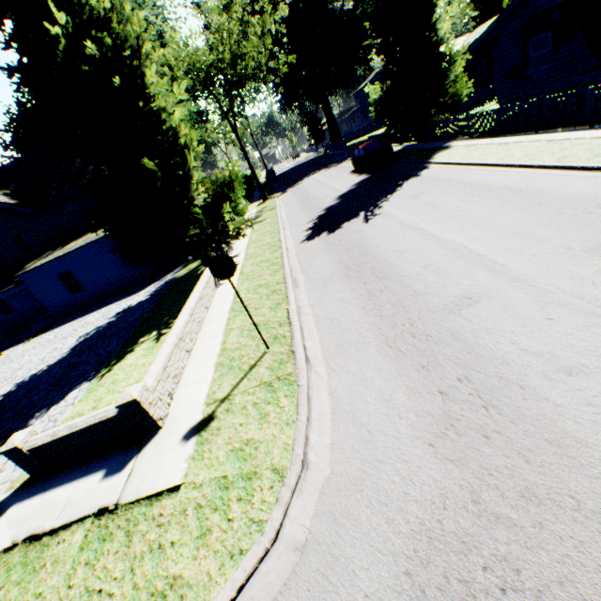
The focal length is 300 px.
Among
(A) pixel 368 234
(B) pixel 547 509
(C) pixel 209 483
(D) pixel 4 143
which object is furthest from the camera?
(D) pixel 4 143

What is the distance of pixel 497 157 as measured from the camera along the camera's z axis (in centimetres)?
1217

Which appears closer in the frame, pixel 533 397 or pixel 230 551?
pixel 230 551

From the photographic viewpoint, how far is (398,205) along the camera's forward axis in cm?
1221

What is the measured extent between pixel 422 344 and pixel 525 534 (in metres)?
2.79

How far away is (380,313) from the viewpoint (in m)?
6.32

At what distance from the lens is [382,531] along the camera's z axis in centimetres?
304

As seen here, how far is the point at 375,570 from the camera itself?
281 cm

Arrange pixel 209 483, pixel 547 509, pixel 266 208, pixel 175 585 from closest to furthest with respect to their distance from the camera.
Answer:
pixel 547 509 < pixel 175 585 < pixel 209 483 < pixel 266 208

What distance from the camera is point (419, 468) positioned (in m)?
3.41

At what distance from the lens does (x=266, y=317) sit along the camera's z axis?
7977 millimetres

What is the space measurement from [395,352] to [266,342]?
108 inches

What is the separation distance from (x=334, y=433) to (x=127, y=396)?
12.4 ft

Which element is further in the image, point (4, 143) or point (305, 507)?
point (4, 143)

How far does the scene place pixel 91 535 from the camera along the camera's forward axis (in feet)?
14.0

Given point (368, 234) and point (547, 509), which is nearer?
point (547, 509)

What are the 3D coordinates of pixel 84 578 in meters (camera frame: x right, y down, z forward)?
(-2.71, 3.49, 3.76)

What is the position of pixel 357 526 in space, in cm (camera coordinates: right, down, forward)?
(60, 238, 317)

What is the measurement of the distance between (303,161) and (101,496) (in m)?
69.1

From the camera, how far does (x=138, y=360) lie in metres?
9.16

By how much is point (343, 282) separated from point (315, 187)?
19851 mm

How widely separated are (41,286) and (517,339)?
987 inches

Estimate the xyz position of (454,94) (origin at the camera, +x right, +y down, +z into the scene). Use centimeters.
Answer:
(1073, -1432, 2088)
